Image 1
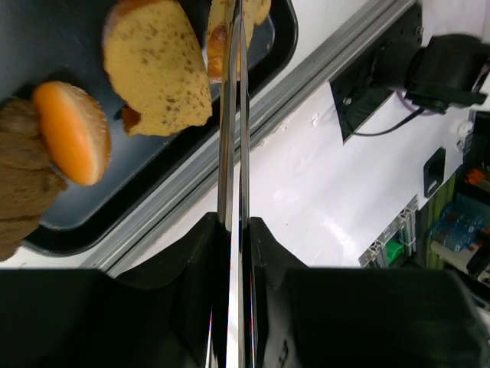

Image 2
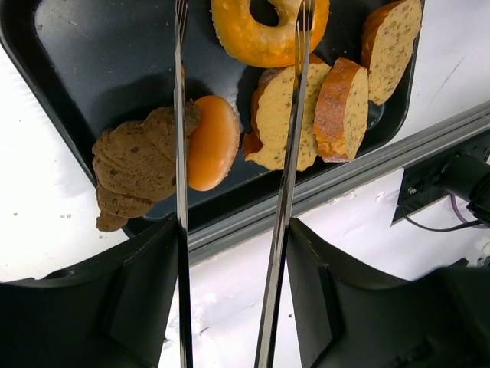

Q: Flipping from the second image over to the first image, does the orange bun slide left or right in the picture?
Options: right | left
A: left
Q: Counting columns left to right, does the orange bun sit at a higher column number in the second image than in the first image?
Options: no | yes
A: yes
